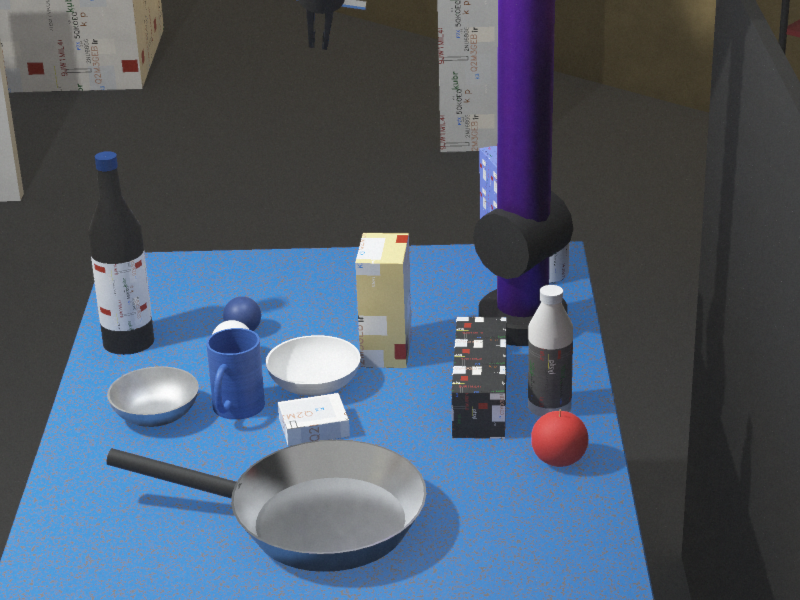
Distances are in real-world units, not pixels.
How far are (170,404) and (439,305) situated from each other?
464 millimetres

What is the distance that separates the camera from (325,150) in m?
4.72

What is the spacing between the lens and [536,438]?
218.4 centimetres

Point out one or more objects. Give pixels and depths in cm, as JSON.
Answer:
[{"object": "box", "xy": [313, 419], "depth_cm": 227.2}, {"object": "ball", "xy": [243, 312], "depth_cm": 249.6}]

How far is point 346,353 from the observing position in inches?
95.50

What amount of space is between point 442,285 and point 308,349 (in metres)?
0.30

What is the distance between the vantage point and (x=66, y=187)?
455.4 cm

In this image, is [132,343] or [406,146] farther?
[406,146]

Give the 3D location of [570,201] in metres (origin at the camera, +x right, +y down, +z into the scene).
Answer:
(0.439, -0.254, 4.387)

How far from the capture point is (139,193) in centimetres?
450.7

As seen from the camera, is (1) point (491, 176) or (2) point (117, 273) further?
(1) point (491, 176)

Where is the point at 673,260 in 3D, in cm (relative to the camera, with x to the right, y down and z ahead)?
(65.7, -9.5, 408.6)

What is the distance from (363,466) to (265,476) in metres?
0.13

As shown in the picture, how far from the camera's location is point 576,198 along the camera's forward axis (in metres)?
4.40

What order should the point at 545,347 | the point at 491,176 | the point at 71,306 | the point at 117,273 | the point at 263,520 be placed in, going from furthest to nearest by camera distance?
1. the point at 71,306
2. the point at 491,176
3. the point at 117,273
4. the point at 545,347
5. the point at 263,520

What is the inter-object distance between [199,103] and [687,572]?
254.1 cm

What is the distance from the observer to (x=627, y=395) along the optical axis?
11.699 feet

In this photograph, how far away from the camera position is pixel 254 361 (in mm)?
2301
